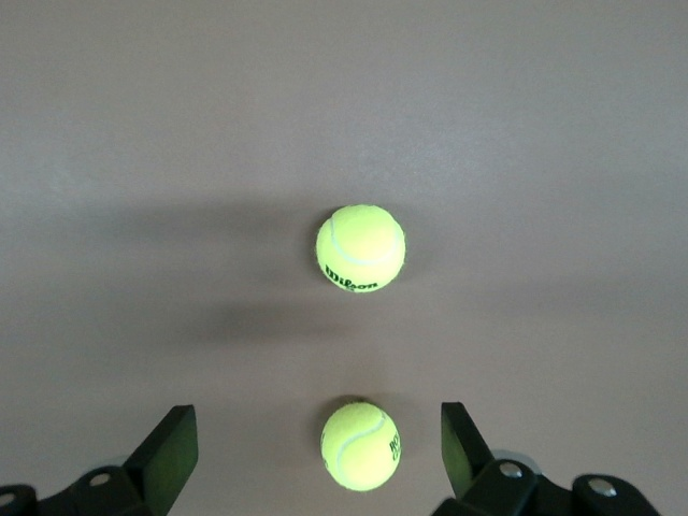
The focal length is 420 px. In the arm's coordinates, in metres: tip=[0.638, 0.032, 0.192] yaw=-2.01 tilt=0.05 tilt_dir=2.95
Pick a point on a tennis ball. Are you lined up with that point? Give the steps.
Tennis ball: at (359, 441)
Where the gripper would land: (329, 292)
Offset right in the image ≈ 0.023 m
Offset up in the image ≈ -0.110 m
Image right, in the arm's axes = (cos(yaw), sin(yaw)) = (cos(-2.01), sin(-2.01)) = (-0.425, -0.905)
Image up, in the arm's axes = (-sin(yaw), cos(yaw)) = (0.905, -0.425)
Move = offset right × image right + offset up × image up = 0.023 × (-0.425, -0.905) + (-0.110) × (0.905, -0.425) = (-0.109, 0.026) m
Target = tip + move = (0.638, 0.032) + (-0.109, 0.026) = (0.529, 0.058) m
Length of the move = √((-0.109)² + 0.026²) = 0.112 m
Lined up (within 0.02 m)? 0.112 ≥ 0.02, so no
